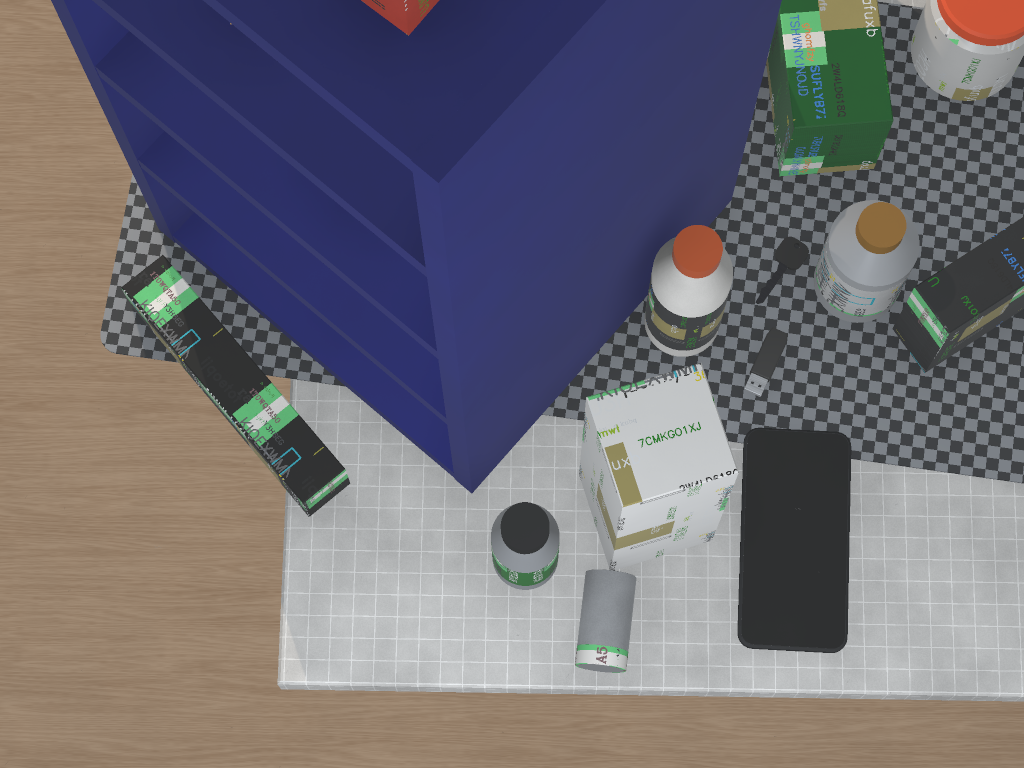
The scene depth at the phone at [794, 540] is 1.52 m.
The scene depth at the spot at [681, 344] is 1.53 m.
The scene depth at the box at [236, 385] is 1.51 m.
